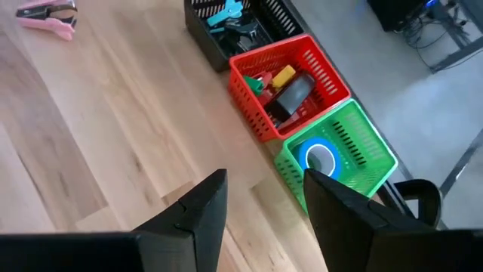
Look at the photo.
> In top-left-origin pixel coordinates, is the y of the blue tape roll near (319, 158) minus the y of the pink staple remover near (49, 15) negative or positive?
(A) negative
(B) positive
(B)
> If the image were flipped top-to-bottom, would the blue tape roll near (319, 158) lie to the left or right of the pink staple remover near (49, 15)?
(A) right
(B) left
(A)
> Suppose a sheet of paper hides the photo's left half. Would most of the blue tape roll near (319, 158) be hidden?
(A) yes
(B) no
(B)
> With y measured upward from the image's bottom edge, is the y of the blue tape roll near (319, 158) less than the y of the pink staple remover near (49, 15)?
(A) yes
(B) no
(A)
